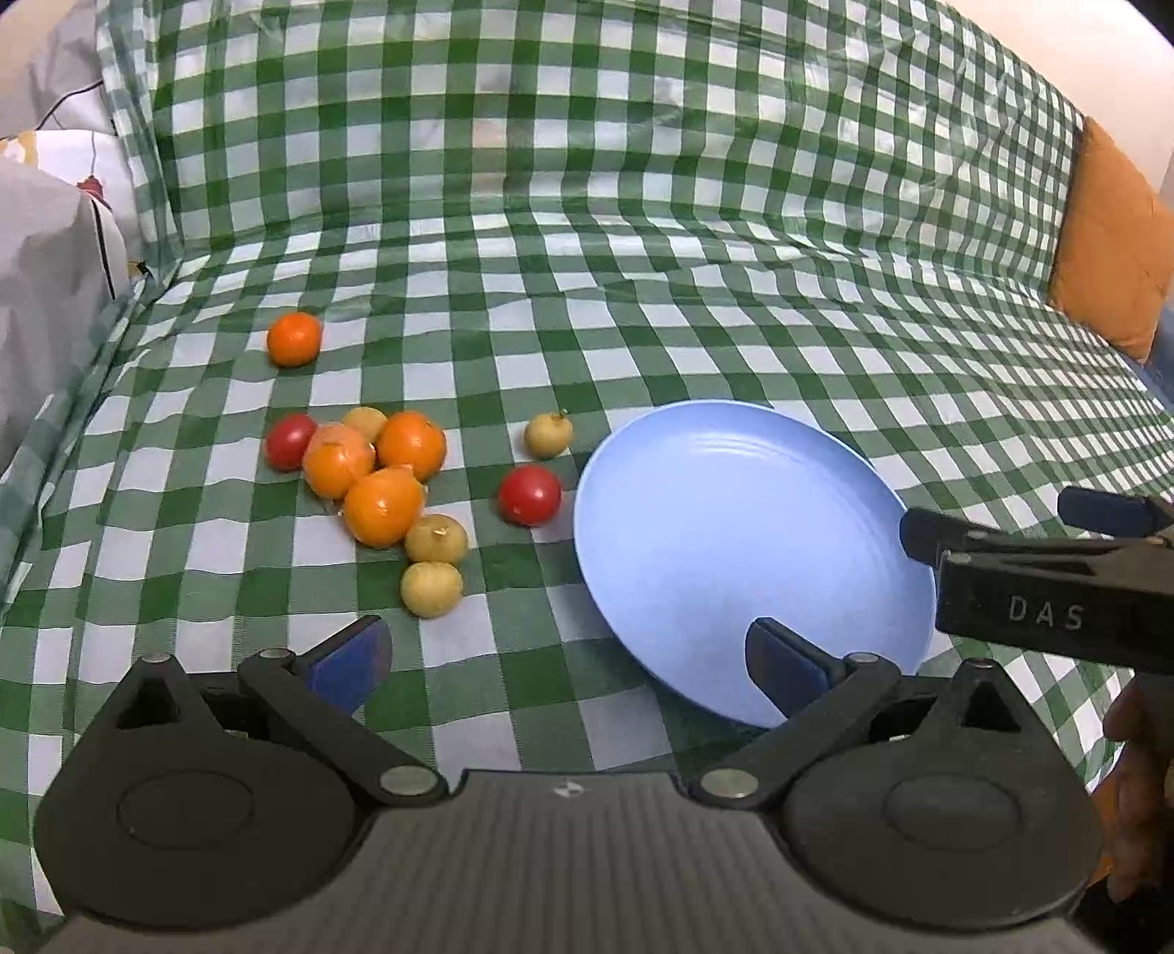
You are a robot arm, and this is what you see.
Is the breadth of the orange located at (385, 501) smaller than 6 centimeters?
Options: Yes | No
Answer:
Yes
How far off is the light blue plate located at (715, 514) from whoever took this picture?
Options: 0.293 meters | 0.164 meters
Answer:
0.293 meters
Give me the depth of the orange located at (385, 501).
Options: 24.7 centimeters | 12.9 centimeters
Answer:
24.7 centimeters
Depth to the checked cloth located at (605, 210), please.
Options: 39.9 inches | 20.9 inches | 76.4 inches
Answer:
20.9 inches
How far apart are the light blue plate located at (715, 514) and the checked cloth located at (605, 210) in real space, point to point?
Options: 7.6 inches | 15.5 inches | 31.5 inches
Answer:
15.5 inches
